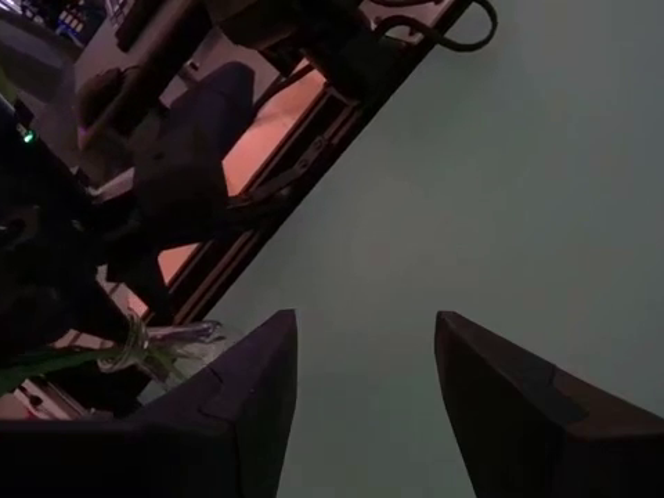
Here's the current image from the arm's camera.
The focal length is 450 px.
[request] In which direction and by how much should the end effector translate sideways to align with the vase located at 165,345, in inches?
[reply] 4.9 left
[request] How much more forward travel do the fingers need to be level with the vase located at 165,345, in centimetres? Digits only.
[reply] 17.7
